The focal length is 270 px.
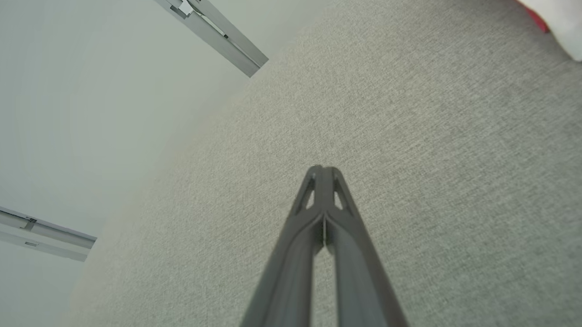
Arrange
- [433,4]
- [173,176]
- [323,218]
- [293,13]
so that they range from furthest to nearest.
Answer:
[293,13]
[173,176]
[433,4]
[323,218]

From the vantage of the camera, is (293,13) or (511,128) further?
(293,13)

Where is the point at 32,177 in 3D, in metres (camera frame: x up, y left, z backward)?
(-0.042, 0.791, -0.868)

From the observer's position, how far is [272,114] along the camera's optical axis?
0.281 metres

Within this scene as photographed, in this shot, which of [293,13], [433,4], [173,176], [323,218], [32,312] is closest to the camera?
[323,218]

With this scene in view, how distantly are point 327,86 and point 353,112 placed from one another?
0.165ft

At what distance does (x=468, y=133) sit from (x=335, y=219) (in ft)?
0.324

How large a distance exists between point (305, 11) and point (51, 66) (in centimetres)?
62.4

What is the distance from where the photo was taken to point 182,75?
71.5 cm

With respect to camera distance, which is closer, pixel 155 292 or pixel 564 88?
pixel 564 88

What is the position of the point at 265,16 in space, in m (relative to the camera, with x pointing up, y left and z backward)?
(0.347, 0.061, -0.633)

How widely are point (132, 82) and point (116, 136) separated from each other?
19.5 centimetres

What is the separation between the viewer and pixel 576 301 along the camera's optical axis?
0.264ft

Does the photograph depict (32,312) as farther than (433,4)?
Yes

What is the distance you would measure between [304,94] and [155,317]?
0.817 feet

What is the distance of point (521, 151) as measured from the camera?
0.360ft

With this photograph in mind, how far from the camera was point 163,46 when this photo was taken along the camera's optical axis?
66.2 centimetres

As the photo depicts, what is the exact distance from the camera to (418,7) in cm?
19.8

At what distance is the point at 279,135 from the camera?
9.89 inches

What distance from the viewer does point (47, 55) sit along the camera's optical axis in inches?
25.46

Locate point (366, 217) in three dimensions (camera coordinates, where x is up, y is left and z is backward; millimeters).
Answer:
(-30, -42, -150)

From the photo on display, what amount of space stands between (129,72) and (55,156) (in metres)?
0.379

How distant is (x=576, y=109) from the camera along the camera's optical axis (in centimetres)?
10.1
